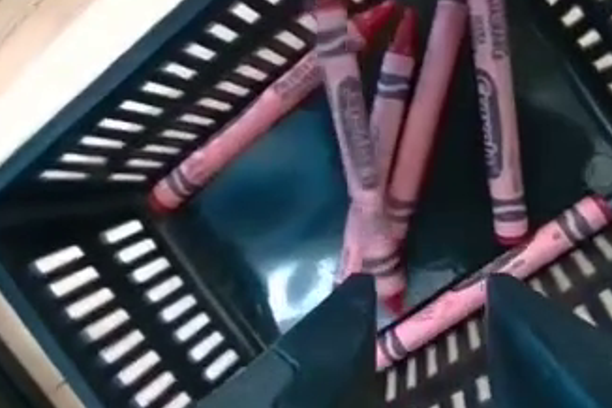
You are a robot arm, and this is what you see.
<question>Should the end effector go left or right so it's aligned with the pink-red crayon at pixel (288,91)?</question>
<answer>Left</answer>
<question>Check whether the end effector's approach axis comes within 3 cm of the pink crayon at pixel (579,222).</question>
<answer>No</answer>
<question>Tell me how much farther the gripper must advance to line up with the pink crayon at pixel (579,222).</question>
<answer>4.9 cm</answer>
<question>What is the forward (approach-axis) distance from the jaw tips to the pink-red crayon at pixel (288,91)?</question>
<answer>7.1 cm</answer>
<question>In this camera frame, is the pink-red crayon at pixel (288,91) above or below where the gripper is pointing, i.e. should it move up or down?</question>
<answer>Up</answer>
